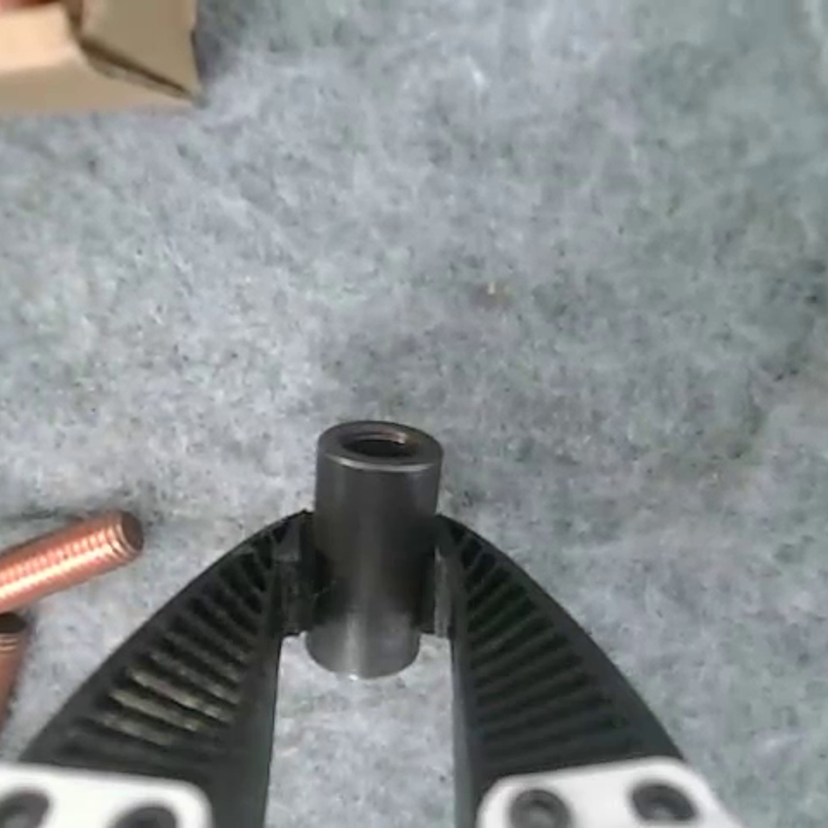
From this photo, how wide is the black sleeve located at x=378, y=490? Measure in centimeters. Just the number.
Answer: 1.7
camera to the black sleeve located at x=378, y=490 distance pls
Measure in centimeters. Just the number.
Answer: 10.5
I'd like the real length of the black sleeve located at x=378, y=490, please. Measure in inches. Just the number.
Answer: 1.5
